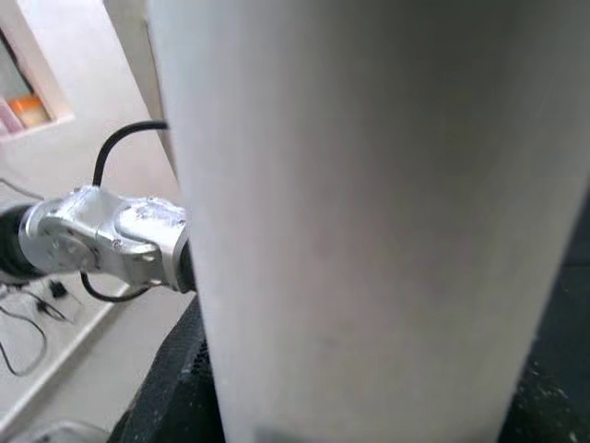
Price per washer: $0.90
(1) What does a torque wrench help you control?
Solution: It helps you control how tightly a bolt or nut is turned.
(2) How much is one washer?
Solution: One washer costs $0.90.
(3) Range to the spot seen at <369, 212>?
Solution: Close to 0.044 meters.
(4) Estimate the camera's range to the spot at <413, 83>.
Solution: Looks like 0.038 meters.
(5) Need depth of the spot at <181, 391> from the camera.
Solution: Estimated at 0.061 meters.
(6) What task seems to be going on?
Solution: Unclear, perhaps handling a grey object
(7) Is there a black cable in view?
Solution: Yes, there is
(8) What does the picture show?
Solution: A smooth grey tapered object fills much of the view, with a silver metal joint and black cables to its left and pale walls behind.
